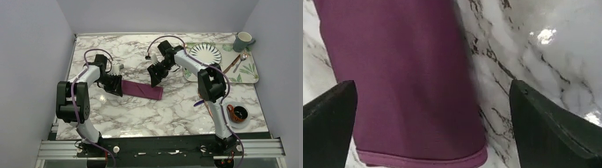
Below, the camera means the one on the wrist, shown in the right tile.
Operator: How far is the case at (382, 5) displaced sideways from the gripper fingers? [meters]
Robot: Estimate: 0.025 meters to the left.
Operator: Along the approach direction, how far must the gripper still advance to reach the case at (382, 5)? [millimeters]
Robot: The case at (382, 5): 41 millimeters.
